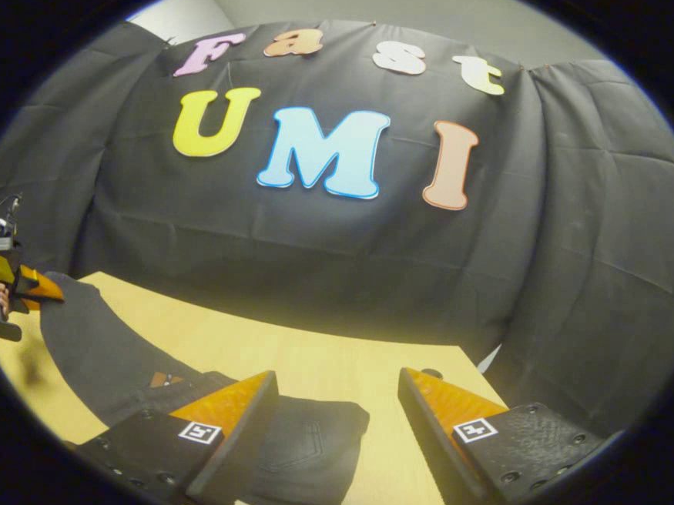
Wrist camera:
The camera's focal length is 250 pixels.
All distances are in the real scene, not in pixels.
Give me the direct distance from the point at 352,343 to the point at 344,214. around 0.367 m
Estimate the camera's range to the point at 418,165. around 0.627 m
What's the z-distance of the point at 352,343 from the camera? around 0.540 m
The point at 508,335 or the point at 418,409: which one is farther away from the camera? the point at 508,335
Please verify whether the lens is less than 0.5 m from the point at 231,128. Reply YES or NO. NO
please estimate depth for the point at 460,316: around 0.695 m
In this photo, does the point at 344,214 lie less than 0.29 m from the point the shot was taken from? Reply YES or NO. NO
